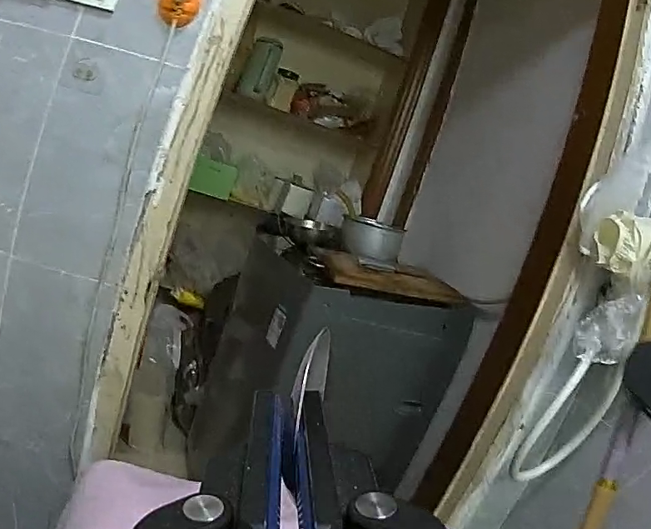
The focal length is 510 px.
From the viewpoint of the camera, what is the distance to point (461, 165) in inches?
64.60

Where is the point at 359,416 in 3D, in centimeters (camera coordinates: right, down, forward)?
(8.8, 38.2, 124.9)

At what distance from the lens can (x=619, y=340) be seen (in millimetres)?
745

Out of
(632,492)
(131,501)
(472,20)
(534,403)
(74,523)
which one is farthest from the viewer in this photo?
(472,20)

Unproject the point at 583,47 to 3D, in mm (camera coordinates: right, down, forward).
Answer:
(702, -579, 1166)

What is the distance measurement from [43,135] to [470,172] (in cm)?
131.6

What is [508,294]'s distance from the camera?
125.0 cm

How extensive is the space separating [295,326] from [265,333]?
0.520ft

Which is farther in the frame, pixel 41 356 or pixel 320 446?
pixel 41 356

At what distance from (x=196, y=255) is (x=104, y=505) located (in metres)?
1.569

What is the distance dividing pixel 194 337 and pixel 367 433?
0.742 meters

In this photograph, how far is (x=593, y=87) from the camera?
891 mm

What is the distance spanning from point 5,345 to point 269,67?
1.540 meters

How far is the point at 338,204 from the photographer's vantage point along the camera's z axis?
1909mm

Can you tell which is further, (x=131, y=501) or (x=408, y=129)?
(x=408, y=129)

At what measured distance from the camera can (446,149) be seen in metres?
1.771

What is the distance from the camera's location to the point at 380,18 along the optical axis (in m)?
1.961

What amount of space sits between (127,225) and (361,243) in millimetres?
897

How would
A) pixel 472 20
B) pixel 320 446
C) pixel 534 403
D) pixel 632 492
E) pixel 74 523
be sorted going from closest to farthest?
1. pixel 320 446
2. pixel 74 523
3. pixel 632 492
4. pixel 534 403
5. pixel 472 20

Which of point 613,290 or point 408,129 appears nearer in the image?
point 613,290

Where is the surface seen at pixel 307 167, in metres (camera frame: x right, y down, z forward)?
(-0.071, -0.398, 2.075)

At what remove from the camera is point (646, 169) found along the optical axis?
78.7 centimetres

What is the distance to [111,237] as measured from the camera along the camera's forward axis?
0.632m
